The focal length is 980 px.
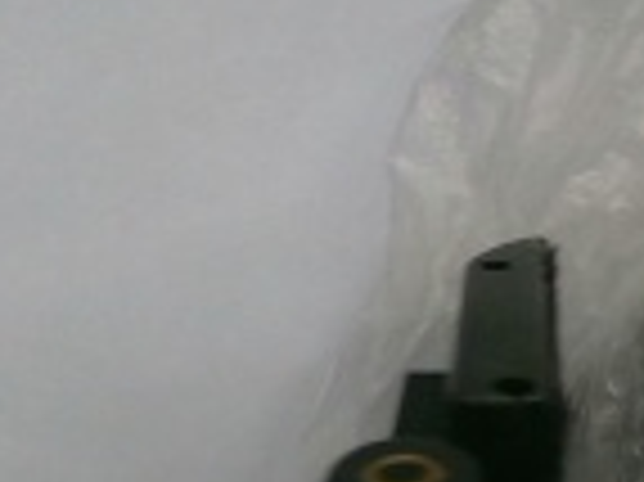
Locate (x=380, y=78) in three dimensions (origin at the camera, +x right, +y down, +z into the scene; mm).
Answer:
(9, -23, 139)

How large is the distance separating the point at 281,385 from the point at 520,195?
0.036m

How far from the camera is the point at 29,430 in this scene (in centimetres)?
12.5

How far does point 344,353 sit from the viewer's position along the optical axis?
0.385ft

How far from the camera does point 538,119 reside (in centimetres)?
11.8

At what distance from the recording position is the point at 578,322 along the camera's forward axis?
9.8 centimetres

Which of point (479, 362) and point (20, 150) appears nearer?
point (479, 362)

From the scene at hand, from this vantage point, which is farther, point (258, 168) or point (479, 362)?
point (258, 168)

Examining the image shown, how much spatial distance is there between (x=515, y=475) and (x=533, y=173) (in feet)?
0.161

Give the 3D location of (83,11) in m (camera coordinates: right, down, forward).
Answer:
(-0.035, -0.034, 0.157)

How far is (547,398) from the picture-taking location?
72 mm

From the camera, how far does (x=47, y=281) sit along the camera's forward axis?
135 mm

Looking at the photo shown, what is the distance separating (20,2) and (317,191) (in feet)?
0.197

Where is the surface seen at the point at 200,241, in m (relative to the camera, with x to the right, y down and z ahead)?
(-0.015, 0.000, 0.132)

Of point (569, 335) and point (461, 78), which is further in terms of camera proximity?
point (461, 78)

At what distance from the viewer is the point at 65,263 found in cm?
13.5

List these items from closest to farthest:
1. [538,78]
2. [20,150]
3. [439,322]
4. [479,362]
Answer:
[479,362], [439,322], [538,78], [20,150]

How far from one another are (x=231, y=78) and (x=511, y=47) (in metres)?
0.041

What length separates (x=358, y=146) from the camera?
13.3cm

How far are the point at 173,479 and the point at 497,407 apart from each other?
0.056 m

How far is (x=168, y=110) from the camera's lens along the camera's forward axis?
0.144m

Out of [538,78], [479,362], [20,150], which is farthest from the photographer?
[20,150]
